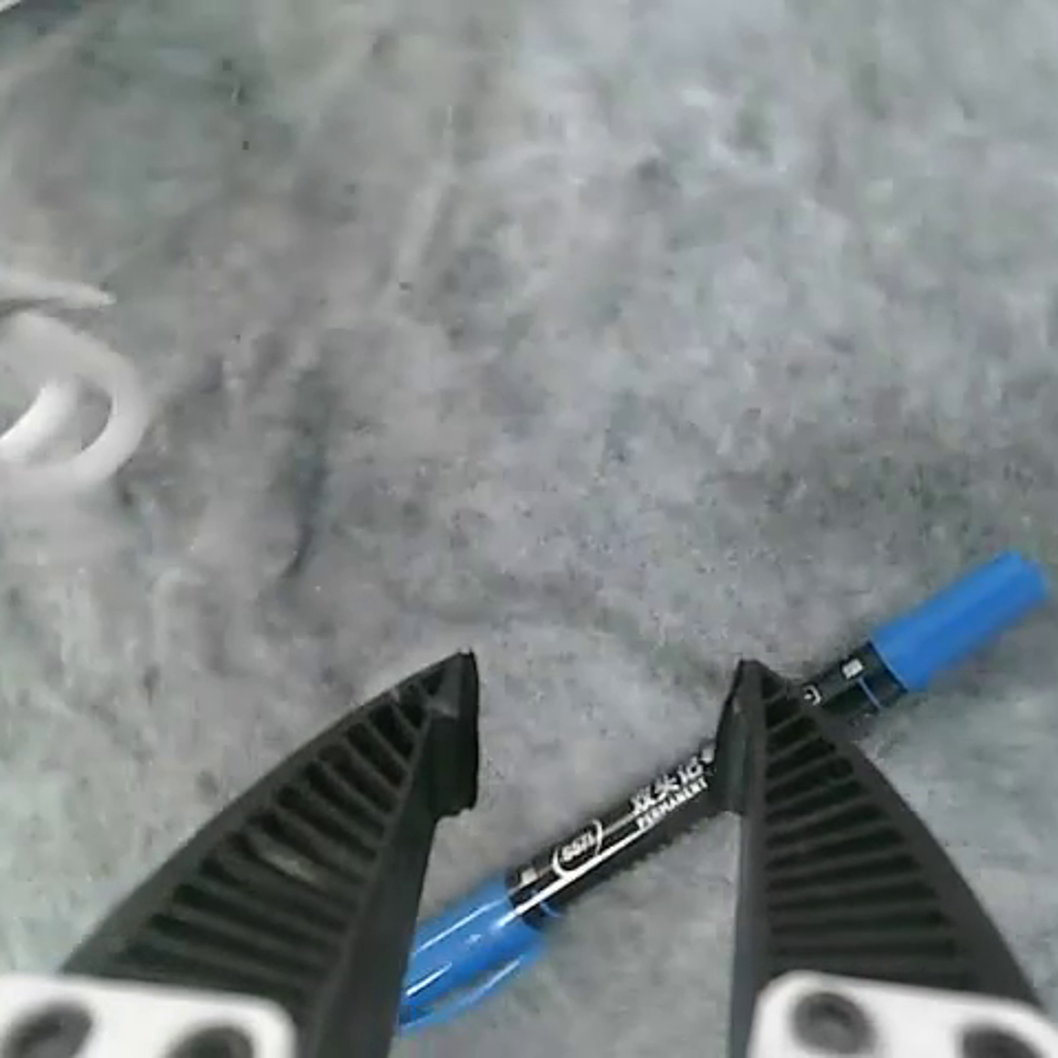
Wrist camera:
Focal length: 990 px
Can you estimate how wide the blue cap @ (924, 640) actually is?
1.0 cm.
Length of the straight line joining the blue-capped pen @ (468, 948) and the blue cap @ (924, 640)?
9.9 cm.
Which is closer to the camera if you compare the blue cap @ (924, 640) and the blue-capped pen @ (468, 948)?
The blue cap.
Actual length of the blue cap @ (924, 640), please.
2.7 cm.
